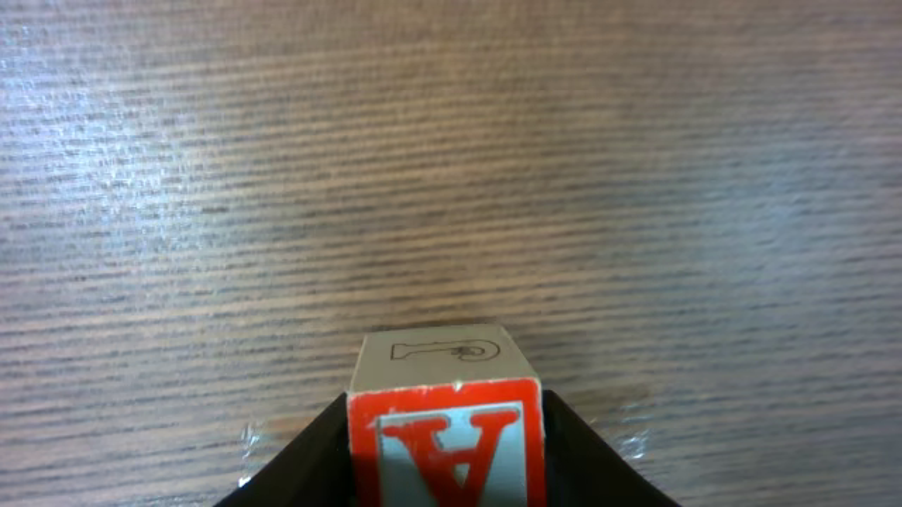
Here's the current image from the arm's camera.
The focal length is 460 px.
depth of the red-lettered block at 446,387: 6.9 cm
Image vertical correction to aim the fingers at the red-lettered block at 446,387: up
